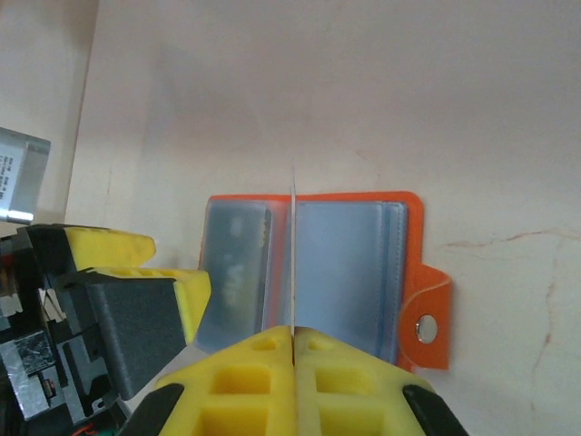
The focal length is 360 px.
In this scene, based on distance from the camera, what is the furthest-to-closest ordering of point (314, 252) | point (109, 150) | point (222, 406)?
1. point (109, 150)
2. point (314, 252)
3. point (222, 406)

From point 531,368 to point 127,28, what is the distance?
54.3 cm

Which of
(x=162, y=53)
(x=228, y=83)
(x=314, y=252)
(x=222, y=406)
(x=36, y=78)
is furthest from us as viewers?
(x=36, y=78)

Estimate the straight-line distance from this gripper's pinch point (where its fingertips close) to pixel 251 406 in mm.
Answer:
36

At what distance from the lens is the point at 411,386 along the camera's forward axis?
6.4 cm

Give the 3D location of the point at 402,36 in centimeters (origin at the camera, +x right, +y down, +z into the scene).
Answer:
(5.3, -8.5, 16.6)

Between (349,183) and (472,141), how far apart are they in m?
0.06

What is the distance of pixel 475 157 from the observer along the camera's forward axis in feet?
0.45

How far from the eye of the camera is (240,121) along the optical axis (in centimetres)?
25.4

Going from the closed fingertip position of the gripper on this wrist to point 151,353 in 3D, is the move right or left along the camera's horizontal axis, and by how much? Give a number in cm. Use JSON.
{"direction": "left", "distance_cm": 6.6}

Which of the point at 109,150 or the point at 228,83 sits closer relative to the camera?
the point at 228,83

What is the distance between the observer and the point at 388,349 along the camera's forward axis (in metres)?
0.15

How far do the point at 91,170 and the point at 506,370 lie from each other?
548 mm

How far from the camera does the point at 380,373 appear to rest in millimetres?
68

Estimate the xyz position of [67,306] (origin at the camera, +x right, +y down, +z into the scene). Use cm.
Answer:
(-9.2, 3.7, 14.6)

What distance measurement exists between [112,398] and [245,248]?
10.6 cm

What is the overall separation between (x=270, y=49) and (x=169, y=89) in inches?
6.03

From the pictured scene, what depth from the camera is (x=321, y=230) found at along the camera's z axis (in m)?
0.18

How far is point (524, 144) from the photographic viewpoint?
12.6 cm

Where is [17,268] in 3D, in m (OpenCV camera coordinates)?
(-0.146, 0.027, 0.190)

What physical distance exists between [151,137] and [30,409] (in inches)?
10.70

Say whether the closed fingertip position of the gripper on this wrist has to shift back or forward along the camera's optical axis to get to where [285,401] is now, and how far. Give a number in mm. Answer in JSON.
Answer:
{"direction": "back", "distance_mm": 34}

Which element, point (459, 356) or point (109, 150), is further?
point (109, 150)

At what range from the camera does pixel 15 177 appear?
164mm

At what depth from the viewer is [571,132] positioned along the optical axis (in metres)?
0.12

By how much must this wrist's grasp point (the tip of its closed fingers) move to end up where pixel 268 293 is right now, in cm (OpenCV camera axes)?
(-1.3, 1.1, 11.5)

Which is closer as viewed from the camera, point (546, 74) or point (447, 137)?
point (546, 74)
